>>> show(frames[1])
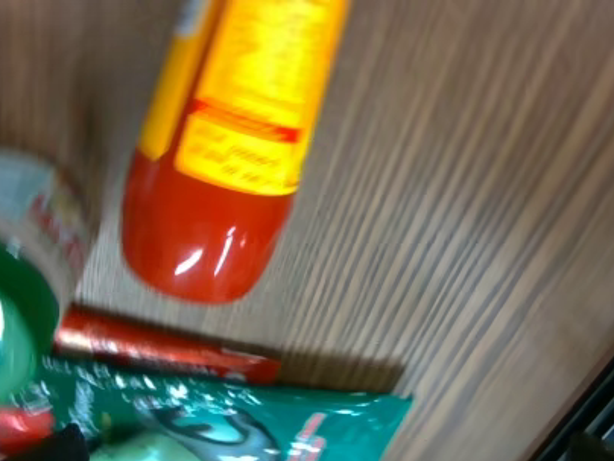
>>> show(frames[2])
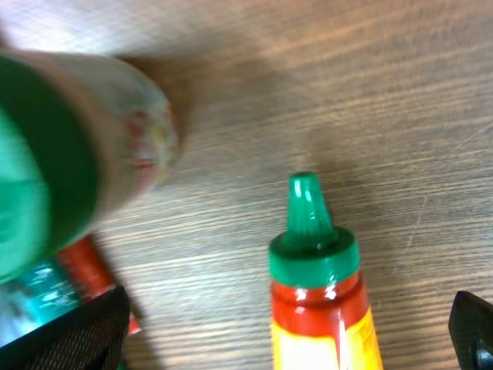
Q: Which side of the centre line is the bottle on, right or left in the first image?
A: Left.
